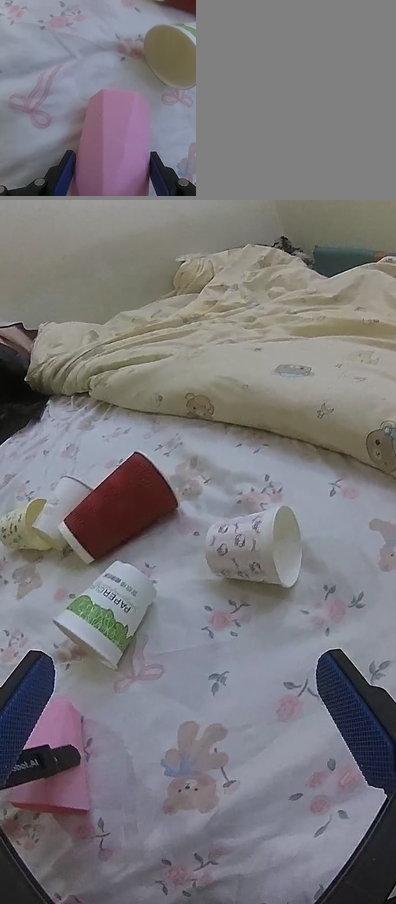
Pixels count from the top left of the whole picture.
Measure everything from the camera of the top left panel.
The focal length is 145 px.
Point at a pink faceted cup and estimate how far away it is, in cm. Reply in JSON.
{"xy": [112, 154], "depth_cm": 9.3}
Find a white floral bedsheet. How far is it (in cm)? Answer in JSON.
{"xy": [16, 72], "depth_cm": 11.8}
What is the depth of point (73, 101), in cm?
13.4
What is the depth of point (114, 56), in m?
0.15
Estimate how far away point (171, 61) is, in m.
0.13
